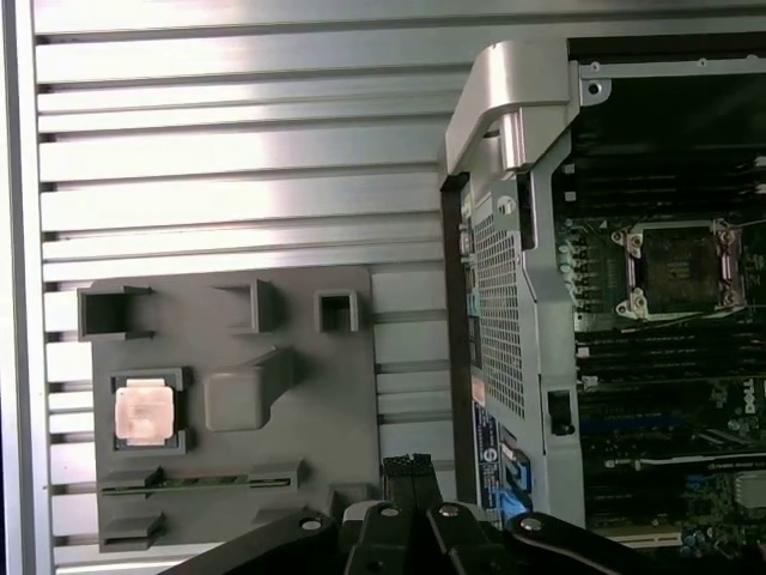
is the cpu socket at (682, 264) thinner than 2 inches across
nope
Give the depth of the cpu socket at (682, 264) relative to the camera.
14.2 inches, roughly.
